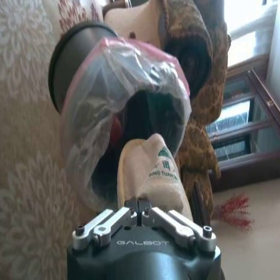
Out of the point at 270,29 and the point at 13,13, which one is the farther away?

The point at 270,29.

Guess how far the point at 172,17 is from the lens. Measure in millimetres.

815 millimeters.

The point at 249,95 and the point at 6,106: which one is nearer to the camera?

The point at 6,106.

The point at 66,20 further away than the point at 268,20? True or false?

False.

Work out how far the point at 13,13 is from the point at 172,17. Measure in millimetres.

598 millimeters.

